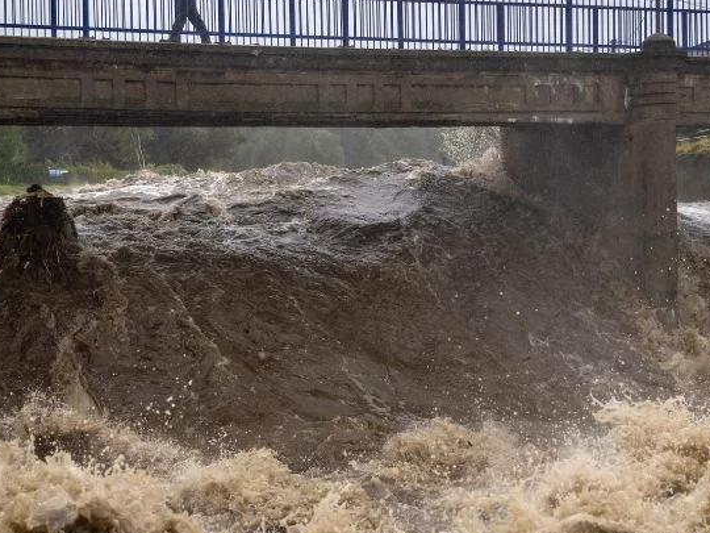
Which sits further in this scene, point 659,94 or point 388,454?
point 659,94

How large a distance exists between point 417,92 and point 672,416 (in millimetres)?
6471

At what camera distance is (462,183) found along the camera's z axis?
83.8 feet

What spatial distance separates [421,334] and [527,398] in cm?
189

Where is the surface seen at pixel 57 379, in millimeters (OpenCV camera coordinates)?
(-3644, 1387, 18098)

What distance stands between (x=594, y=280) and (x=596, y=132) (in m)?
2.53

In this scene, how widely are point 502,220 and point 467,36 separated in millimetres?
3558

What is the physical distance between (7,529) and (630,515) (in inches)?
205

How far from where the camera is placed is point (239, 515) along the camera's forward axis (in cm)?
1466

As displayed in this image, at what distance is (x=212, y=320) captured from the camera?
1980 cm

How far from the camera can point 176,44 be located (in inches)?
775

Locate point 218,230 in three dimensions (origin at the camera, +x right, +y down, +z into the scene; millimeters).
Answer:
(-2075, -540, 22542)

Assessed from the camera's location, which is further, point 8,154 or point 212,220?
point 8,154

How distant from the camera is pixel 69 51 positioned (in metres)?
19.1

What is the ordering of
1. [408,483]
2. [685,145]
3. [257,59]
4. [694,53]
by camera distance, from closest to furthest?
[408,483], [257,59], [694,53], [685,145]

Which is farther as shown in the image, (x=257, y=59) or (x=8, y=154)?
(x=8, y=154)

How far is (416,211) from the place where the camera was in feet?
78.9

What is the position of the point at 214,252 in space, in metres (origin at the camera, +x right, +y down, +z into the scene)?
(-2.05, -0.21, 21.61)

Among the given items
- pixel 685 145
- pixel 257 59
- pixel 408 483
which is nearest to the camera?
pixel 408 483

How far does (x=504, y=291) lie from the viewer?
22.3 m

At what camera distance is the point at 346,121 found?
69.0ft

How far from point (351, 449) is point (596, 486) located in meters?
4.42

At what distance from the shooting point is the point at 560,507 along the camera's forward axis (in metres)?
12.9
